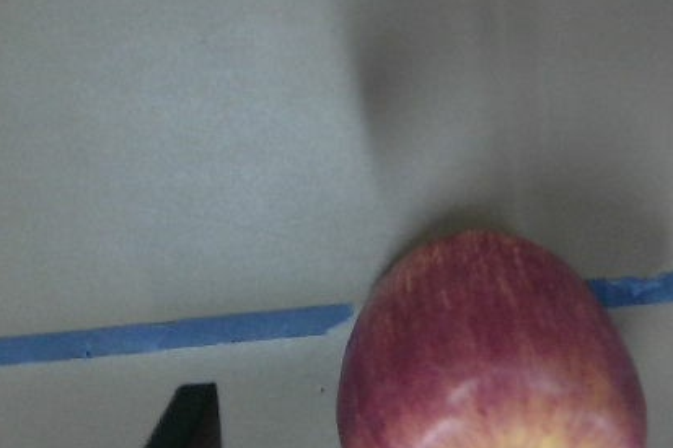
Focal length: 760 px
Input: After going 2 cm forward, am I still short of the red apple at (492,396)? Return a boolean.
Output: false
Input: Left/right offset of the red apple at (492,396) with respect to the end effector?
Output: right 0.011 m
